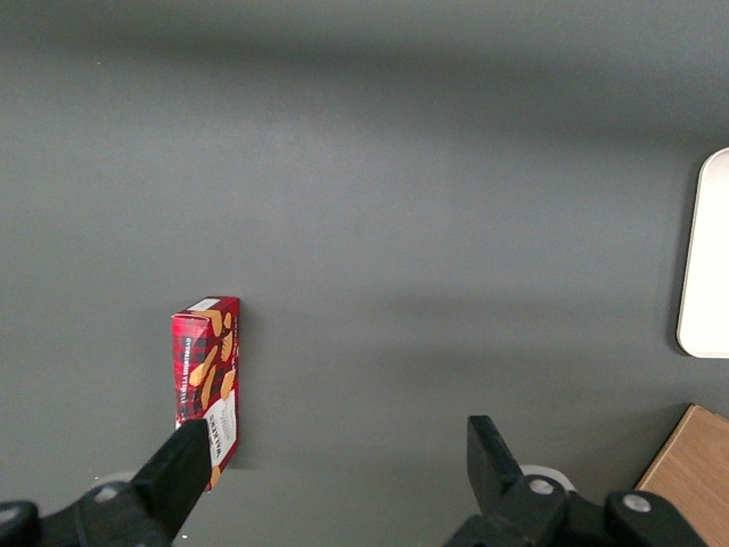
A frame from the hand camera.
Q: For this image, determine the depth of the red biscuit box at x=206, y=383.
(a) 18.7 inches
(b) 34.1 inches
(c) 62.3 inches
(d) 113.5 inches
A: a
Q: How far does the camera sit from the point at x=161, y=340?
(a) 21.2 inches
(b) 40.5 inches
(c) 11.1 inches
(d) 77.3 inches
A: a
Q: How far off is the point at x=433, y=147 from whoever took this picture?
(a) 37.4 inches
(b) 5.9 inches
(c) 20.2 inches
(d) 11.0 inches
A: c
